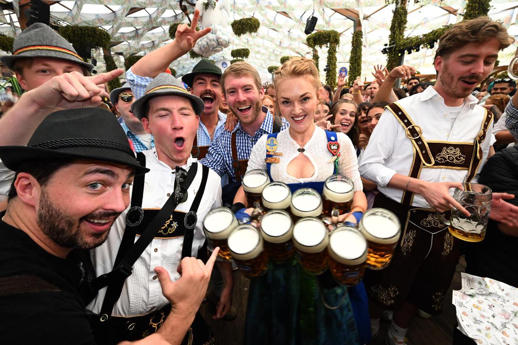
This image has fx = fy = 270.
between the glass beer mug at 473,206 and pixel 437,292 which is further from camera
Pixel 437,292 is more distant.
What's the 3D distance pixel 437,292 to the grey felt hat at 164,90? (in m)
Looks like 1.359 metres.
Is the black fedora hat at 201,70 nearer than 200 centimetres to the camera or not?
Yes
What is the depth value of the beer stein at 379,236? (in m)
Close to 0.688 metres.
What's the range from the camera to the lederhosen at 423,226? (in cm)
112.3 centimetres from the camera.
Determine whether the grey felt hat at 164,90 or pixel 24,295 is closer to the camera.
I'd say pixel 24,295.
